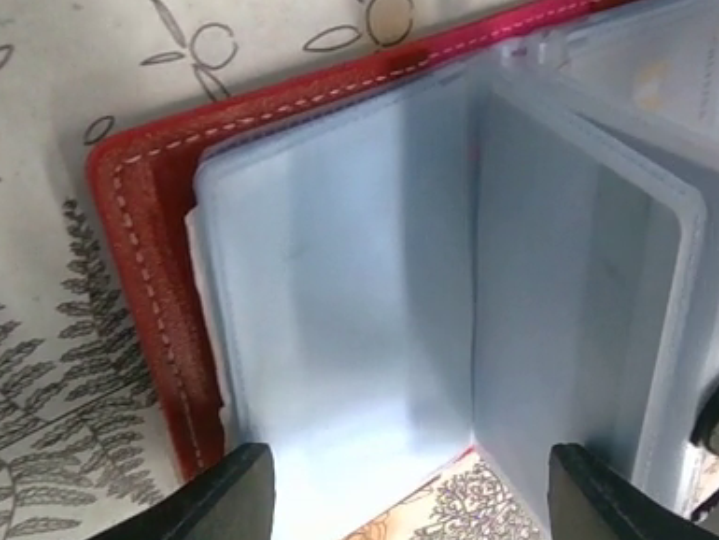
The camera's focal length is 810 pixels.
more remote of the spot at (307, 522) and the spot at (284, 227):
The spot at (307, 522).
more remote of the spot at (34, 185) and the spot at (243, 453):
The spot at (243, 453).
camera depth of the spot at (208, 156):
0.122 m.
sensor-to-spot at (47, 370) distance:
0.124 m.
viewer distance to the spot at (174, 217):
0.122 m.
